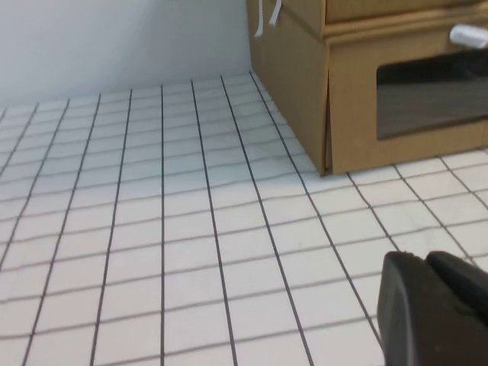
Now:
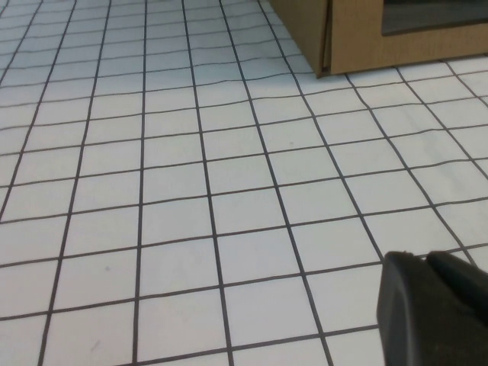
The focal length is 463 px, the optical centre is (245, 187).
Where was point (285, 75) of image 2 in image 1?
[291, 175]
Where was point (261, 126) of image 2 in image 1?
[271, 227]
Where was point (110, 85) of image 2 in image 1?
[132, 189]
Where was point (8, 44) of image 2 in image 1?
[37, 151]
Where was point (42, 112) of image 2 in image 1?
[70, 219]
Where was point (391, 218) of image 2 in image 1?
hidden
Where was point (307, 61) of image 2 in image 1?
[311, 160]
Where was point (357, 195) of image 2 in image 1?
[364, 297]
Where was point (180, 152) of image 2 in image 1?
[197, 256]
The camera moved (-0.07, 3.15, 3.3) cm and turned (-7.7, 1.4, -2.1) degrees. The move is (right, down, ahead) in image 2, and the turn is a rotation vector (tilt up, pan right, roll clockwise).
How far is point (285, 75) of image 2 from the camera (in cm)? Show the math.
Same point in image 1: (291, 175)
Lens distortion: small
With the camera's turn undone = (291, 175) rotated by (7.7, -1.4, 2.1) degrees = (282, 114)
Shift in y = 114 − 75 = 39 px
Pixels from centre = 114 − 187 = -73 px
Depth = (focal length × move down − pixels from centre × move ahead) / shift = (463 × 3.15 − (-73) × 3.3) / 39 = (1458.45 − (-240.9)) / 39 = 1699.35 / 39 = 43.6 cm
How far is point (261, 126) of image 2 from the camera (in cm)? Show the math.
Same point in image 1: (271, 227)
Lens distortion: small
With the camera's turn undone = (271, 227) rotated by (7.7, -1.4, 2.1) degrees = (259, 165)
Shift in y = 165 − 126 = 39 px
Pixels from centre = 165 − 187 = -22 px
Depth = (focal length × move down − pixels from centre × move ahead) / shift = (463 × 3.15 − (-22) × 3.3) / 39 = (1458.45 − (-72.6)) / 39 = 1531.05 / 39 = 39.3 cm
